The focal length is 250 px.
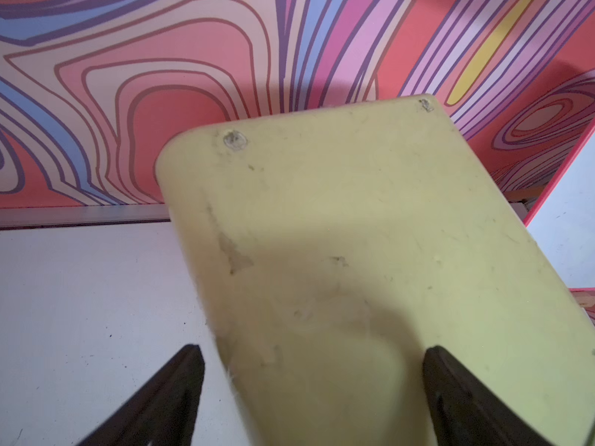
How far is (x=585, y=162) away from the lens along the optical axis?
0.800 ft

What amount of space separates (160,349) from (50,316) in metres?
0.103

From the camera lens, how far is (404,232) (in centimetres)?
11.7

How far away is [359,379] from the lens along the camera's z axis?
0.289ft

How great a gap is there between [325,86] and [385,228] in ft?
0.609

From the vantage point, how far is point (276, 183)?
0.114 metres

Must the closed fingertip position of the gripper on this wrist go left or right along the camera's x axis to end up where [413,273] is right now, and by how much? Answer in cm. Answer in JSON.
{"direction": "right", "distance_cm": 4.4}

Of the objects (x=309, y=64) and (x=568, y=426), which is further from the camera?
(x=309, y=64)

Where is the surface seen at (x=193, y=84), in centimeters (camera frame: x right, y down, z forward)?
(-8.8, -11.2, 22.3)

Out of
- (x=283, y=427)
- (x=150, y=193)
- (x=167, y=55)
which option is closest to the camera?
(x=283, y=427)

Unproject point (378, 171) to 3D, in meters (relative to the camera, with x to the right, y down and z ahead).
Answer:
(0.043, -0.026, 0.129)

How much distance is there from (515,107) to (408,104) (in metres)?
0.296

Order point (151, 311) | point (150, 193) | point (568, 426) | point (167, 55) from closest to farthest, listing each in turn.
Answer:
point (568, 426), point (167, 55), point (151, 311), point (150, 193)

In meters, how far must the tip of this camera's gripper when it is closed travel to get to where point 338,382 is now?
0.011

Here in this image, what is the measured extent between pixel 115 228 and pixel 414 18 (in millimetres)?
367

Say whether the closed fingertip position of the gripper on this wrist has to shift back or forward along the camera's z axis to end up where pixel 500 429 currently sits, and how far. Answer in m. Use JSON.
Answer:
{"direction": "back", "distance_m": 0.039}

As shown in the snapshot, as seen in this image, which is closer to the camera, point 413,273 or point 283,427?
point 283,427

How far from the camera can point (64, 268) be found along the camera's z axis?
27.9 cm

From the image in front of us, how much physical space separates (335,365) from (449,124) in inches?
6.30

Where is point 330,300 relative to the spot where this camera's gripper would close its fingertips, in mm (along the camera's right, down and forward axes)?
(4, -21, 1)

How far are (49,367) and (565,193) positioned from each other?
21.80 inches

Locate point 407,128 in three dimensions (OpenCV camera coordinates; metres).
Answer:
(0.068, -0.054, 0.148)

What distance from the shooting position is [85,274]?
0.921 feet

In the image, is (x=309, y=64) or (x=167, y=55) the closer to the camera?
(x=167, y=55)

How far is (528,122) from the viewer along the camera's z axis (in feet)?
1.160

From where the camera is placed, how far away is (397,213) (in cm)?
12.1

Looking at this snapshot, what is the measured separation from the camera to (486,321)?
0.359 ft
